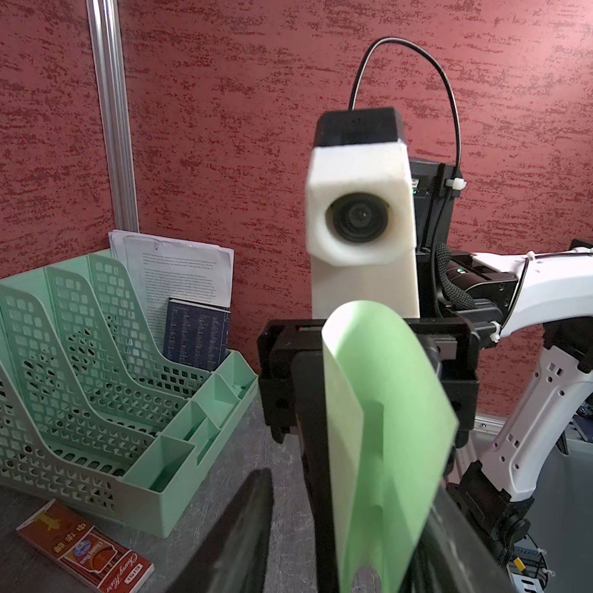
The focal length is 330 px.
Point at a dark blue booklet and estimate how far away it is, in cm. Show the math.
Pixel: (196, 324)
Endpoints: (192, 366), (201, 303)
Span in pixels = √((201 − 192)² + (366 − 303)²) = 64 px
Physical span ≈ 12.9 cm
Distance = focal length × physical span ÷ span in pixels = 330 × 12.9 ÷ 64 = 66.5 cm
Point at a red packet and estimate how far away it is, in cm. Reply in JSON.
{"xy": [61, 534], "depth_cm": 45.1}
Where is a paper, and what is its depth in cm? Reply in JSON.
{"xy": [173, 268], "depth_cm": 69.3}
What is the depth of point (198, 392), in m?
0.612
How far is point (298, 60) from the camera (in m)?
0.597
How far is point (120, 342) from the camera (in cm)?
68.4
